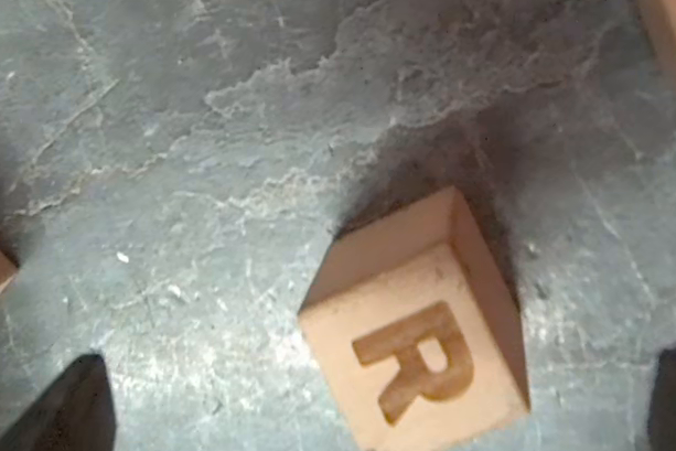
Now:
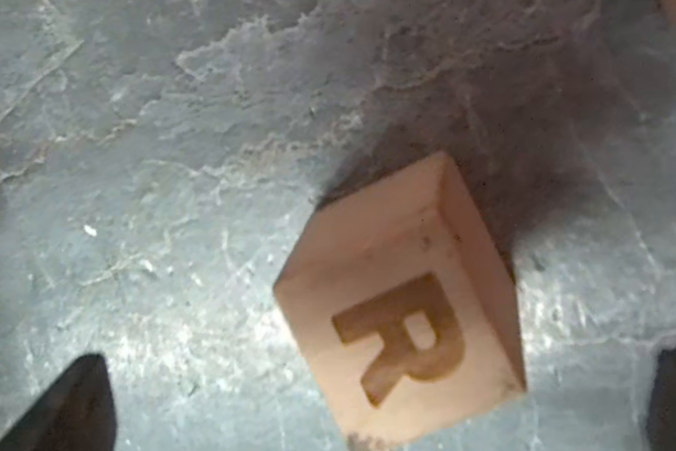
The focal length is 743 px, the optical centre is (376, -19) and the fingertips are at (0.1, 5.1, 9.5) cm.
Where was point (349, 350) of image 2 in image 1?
[367, 372]
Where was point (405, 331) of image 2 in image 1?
[419, 354]
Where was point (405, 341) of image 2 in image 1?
[419, 364]
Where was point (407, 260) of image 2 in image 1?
[421, 289]
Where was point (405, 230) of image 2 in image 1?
[419, 260]
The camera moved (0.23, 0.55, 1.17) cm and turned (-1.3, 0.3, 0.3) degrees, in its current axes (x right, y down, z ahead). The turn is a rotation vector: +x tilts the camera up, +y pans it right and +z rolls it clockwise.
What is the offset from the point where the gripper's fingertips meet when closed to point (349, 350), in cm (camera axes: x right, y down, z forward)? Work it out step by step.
Match in image 1: (367, 372)
Lens distortion: small
Without the rotation = (367, 372) rotated by (1.3, -0.3, -0.3) degrees = (365, 351)
Disparity in x = 365 - 349 = 16 px
Pixels from centre = 365 - 376 = -11 px
Depth = (focal length * move right - pixels from centre * move ahead) / disparity = (743 * 0.23 - (-11) * 1.17) / 16 = (170.89 - (-12.87)) / 16 = 183.76 / 16 = 11.5 cm
Right of the camera ≈ -0.4 cm
Down from the camera ≈ 5.3 cm
From the fingertips = (right, down, depth) - fingertips = (-0.4, 5.3, 11.5) - (0.1, 5.1, 9.5) = (-0.5, 0.2, 2.0) cm
Is that point where the fingertips would close? no
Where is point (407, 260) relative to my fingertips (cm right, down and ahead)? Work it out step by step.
Match in image 1: (421, 289)
Lens distortion: small
Without the rotation = (421, 289) rotated by (1.3, -0.3, -0.3) degrees = (418, 269)
Disparity in x = 418 - 407 = 11 px
Pixels from centre = 418 - 376 = 42 px
Depth = (focal length * move right - pixels from centre * move ahead) / disparity = (743 * 0.23 - 42 * 1.17) / 11 = (170.89 - 49.14) / 11 = 121.75 / 11 = 11.1 cm
Right of the camera ≈ 0.5 cm
Down from the camera ≈ 3.9 cm
From the fingertips = (right, down, depth) - fingertips = (0.5, 3.9, 11.1) - (0.1, 5.1, 9.5) = (0.4, -1.2, 1.6) cm
Is that point where the fingertips would close? no
